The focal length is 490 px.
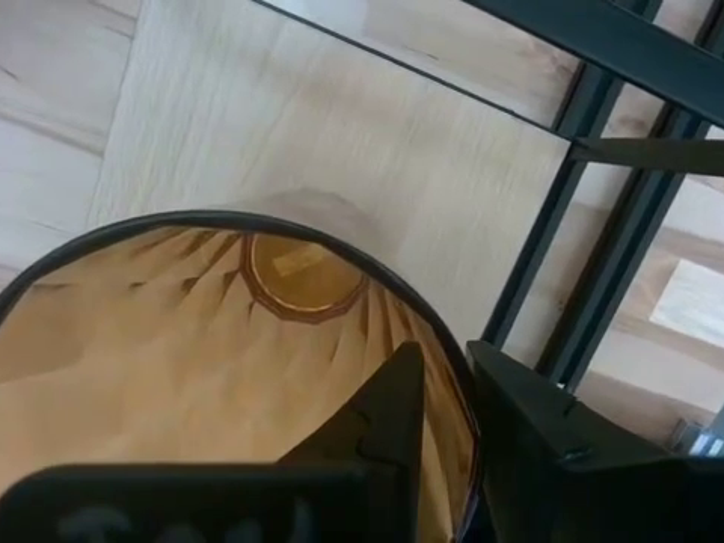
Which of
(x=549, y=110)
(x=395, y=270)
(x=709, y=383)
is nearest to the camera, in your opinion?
(x=395, y=270)

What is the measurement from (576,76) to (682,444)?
249 millimetres

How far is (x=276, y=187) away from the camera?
0.230 m

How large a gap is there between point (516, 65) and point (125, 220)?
0.212m

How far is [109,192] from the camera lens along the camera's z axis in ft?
0.755

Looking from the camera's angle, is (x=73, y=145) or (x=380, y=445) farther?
(x=73, y=145)

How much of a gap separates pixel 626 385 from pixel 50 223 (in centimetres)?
35.9

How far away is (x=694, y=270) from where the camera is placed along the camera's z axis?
0.286m

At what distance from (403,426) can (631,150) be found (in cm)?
16.4

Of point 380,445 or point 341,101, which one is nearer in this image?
point 380,445

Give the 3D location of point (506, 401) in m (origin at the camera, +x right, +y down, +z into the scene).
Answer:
(0.022, 0.020, 0.074)

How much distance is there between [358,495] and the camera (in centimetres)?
3.6

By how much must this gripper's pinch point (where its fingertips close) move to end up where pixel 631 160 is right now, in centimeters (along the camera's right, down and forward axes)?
(8.5, -6.2, 7.2)

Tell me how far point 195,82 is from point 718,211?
29.6 centimetres

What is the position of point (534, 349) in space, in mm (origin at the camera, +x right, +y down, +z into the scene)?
(108, 48, 298)

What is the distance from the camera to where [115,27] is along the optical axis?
0.253 metres

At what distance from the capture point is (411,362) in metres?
0.091

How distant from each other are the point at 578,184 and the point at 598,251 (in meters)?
0.049

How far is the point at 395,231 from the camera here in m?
0.236

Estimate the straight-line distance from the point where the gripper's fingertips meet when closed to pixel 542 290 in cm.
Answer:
20.2

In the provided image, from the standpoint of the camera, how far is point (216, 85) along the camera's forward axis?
21.8 centimetres

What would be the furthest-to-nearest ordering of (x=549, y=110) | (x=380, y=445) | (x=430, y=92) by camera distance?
(x=549, y=110) → (x=430, y=92) → (x=380, y=445)

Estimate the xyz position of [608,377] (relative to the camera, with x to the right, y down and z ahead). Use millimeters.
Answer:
(159, 69, 304)

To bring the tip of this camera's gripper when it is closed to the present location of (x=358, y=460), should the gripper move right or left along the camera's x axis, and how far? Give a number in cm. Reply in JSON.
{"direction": "left", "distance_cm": 1.8}

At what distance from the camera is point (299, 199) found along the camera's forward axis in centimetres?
23.2

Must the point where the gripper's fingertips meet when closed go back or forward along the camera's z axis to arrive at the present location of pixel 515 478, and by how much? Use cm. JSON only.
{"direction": "back", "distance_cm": 3.7}
